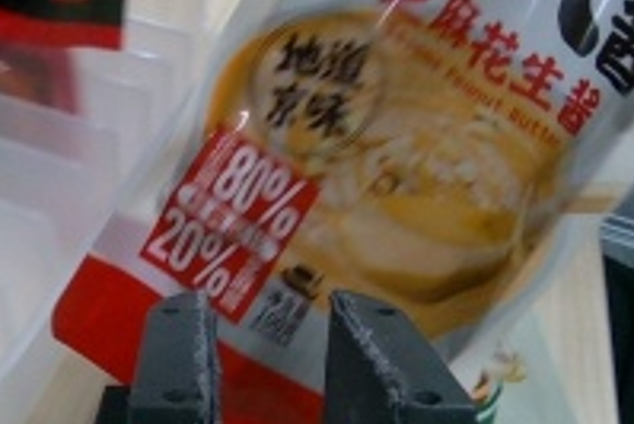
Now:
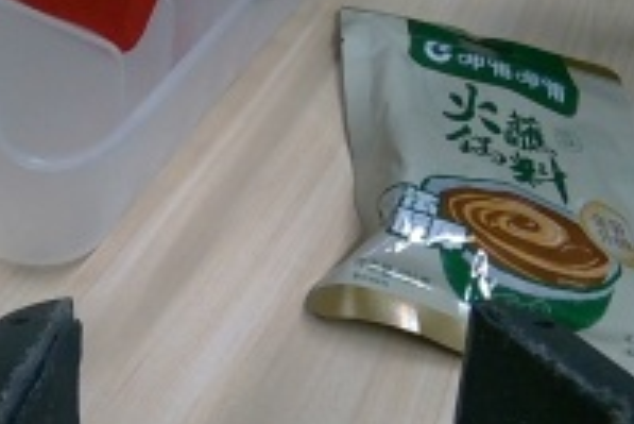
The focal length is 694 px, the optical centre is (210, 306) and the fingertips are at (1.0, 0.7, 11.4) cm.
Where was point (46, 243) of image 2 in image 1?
out of view
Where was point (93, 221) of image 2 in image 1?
out of view
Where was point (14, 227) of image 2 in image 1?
out of view
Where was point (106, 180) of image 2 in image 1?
[2, 401]
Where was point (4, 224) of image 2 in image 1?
out of view
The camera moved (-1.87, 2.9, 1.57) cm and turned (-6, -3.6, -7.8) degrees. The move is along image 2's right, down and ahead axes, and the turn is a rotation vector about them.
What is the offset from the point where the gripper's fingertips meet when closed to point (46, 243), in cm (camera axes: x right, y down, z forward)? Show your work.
Match in image 1: out of view, so can't triangulate
Depth by eye ≈ 18.4 cm
Right of the camera = (x - centre x) × depth / focal length = (46 - 210) × 18.4 / 694 = -4.3 cm
Down from the camera = (y - centre y) × depth / focal length = (243 - 306) × 18.4 / 694 = -1.7 cm
Offset = (right, down, depth) - fingertips = (-4.3, -1.7, 18.4) - (1.0, 0.7, 11.4) = (-5.3, -2.4, 7.0) cm
Between the fingers? no
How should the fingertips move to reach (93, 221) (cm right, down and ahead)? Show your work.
Match in image 1: out of view, so can't triangulate
Depth by eye ≈ 18.7 cm
Right of the camera = (x - centre x) × depth / focal length = (93 - 210) × 18.7 / 694 = -3.2 cm
Down from the camera = (y - centre y) × depth / focal length = (221 - 306) × 18.7 / 694 = -2.3 cm
Offset = (right, down, depth) - fingertips = (-3.2, -2.3, 18.7) - (1.0, 0.7, 11.4) = (-4.2, -3.0, 7.3) cm
Between the fingers? no
